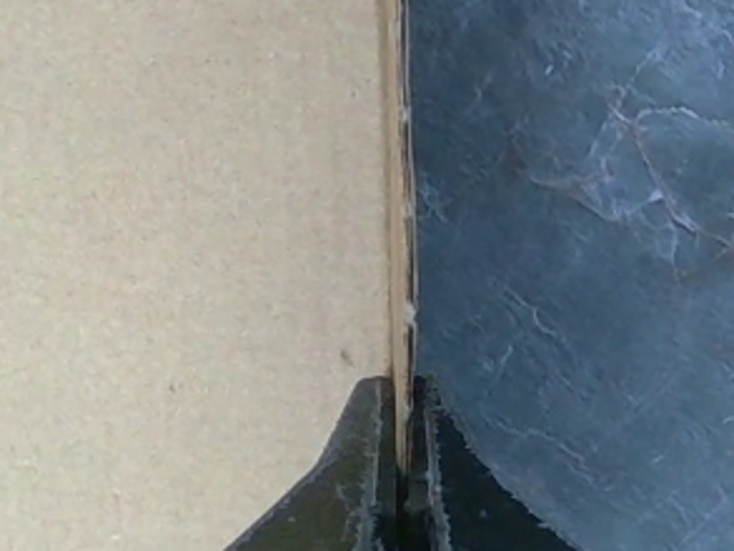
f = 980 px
Tell me the distance from the camera to the surface at <564, 73>. Tell me briefly. -> 17.1 cm.
What is the distance between the camera and the surface at <194, 26>? Tell me briefly. -> Looks like 16.2 cm.
How far away does the surface at <13, 219> sit from the point where this was shot? Tell me briefly. -> 17.1 cm.
Give me the depth of the surface at <474, 442>. Tell me briefly. -> Maybe 18.5 cm.
Tell me the distance from the camera to the surface at <615, 472>. Tell me briefly. -> Its depth is about 18.6 cm.
Checking: how far is the surface at <527, 271> from my camera right now? Tell me briefly. -> Roughly 17.8 cm from the viewpoint.
From the surface at <527, 271>, how far is the surface at <13, 219>? Tell me briefly. -> The distance is about 9.1 cm.
